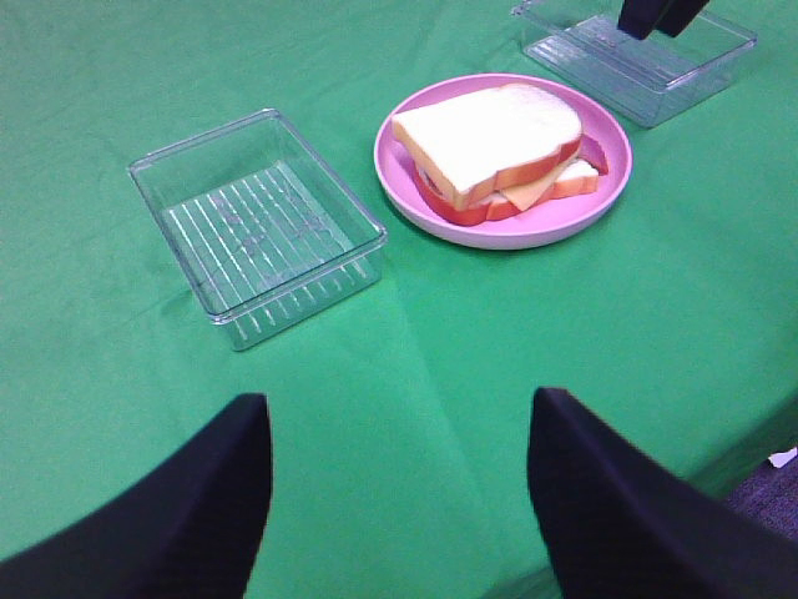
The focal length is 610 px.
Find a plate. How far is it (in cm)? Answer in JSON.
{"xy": [552, 221], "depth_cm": 49.3}
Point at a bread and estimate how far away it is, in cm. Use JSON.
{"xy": [483, 142], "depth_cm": 48.7}
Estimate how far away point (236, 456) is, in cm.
9.6
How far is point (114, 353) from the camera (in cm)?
43.5
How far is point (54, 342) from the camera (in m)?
0.444
